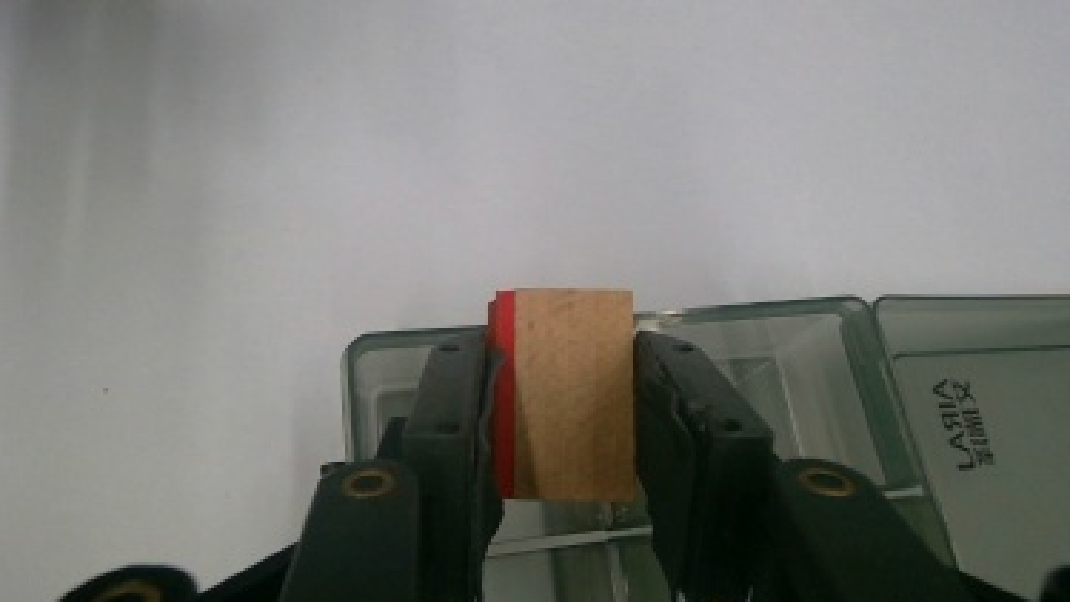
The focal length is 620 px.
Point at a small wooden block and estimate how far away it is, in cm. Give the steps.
Pixel: (557, 329)
Endpoints: (561, 291), (565, 499)
Span in pixels = √((565 - 561)² + (499 - 291)²) = 208 px
True span ≈ 2.9 cm
Depth = focal length × true span / span in pixels = 620 × 2.9 / 208 = 8.6 cm
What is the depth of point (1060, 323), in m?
0.19
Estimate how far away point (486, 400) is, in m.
0.08
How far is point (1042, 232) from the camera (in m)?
0.23
